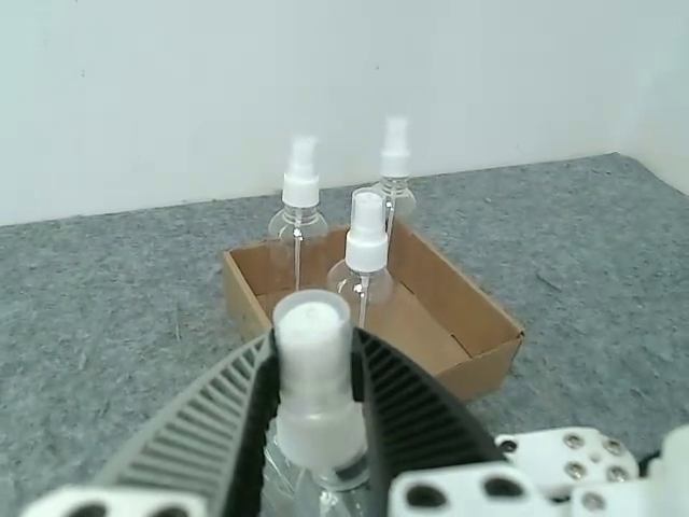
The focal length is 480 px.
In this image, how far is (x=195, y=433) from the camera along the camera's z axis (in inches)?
3.42

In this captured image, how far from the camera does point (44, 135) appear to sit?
1.294ft

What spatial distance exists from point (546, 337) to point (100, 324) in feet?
1.092

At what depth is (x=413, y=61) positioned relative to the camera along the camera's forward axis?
0.498 metres

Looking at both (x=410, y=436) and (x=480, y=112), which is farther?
(x=480, y=112)

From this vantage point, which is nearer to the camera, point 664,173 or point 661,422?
point 661,422

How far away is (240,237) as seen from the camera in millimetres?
443

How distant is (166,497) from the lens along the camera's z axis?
0.238ft

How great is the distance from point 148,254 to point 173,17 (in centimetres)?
19.1

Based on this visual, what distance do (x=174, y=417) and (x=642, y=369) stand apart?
0.380 metres

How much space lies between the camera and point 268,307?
37.1cm

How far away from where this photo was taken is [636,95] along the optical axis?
67.2cm

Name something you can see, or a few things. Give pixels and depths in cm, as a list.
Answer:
- white wall [162, 86]: 41.0 cm

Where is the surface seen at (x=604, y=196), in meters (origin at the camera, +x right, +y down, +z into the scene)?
(0.315, -0.076, 0.589)

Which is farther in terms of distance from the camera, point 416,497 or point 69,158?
point 69,158

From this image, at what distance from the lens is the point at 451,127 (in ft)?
1.863

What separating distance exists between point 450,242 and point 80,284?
1.065 feet

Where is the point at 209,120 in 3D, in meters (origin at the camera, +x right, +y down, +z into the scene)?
(-0.122, -0.127, 0.443)
